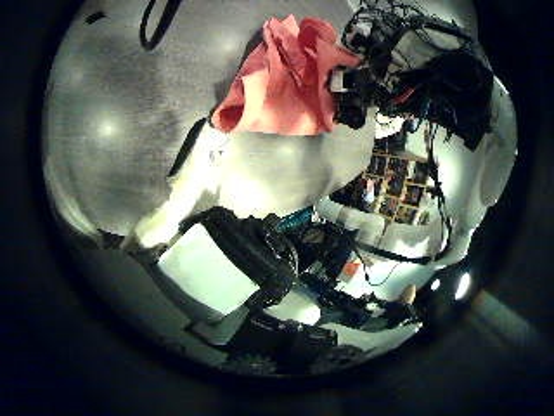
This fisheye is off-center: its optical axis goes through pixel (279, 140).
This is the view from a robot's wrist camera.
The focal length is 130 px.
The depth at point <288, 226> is 481 millimetres.
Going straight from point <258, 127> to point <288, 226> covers 456 millimetres.
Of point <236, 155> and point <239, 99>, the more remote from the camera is point <236, 155>.
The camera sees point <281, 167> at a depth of 302 millimetres.
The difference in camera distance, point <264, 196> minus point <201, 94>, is 100 millimetres.
